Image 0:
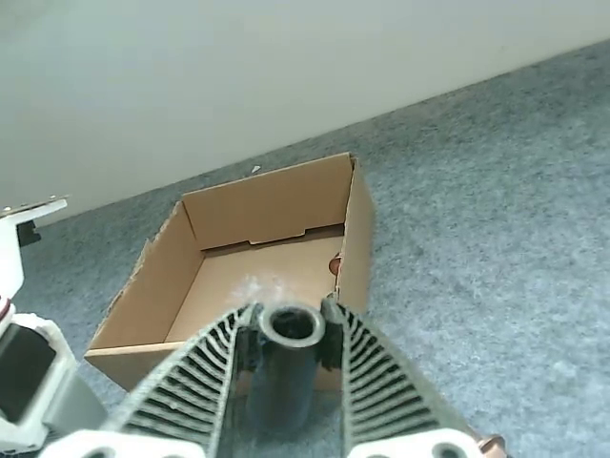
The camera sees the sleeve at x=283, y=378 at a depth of 11.4 cm.
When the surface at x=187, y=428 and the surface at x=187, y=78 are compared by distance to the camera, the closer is the surface at x=187, y=428.
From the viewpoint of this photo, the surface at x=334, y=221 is 32.2 cm away.
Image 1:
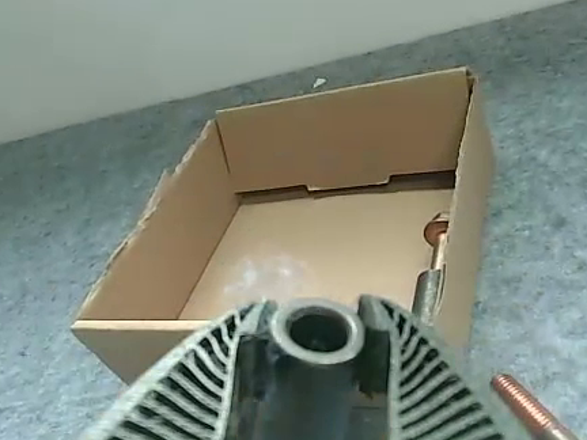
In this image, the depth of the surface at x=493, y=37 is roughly 39.9 cm.
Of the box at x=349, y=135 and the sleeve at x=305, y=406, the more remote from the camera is the box.
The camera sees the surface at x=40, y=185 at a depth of 51.9 cm.
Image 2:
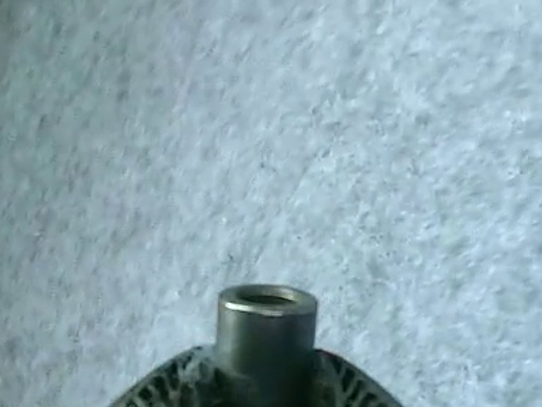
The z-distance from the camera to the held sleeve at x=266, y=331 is 10.7 cm.
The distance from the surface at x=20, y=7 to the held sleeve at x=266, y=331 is 27.2 cm.
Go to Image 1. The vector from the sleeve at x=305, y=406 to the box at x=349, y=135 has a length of 22.2 cm.
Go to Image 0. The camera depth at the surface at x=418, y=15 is 38.5 cm.
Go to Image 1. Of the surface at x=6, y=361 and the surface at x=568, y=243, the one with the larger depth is the surface at x=6, y=361.
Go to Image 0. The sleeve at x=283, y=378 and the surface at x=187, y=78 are 39.8 cm apart.
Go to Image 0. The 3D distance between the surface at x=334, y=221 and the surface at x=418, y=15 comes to 21.0 cm.
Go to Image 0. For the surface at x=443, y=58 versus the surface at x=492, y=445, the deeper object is the surface at x=443, y=58.
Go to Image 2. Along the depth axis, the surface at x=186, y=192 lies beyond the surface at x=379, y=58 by 3.4 cm.
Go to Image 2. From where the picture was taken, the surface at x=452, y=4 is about 18.5 cm away.
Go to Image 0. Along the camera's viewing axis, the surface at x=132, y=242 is 45.0 cm out.
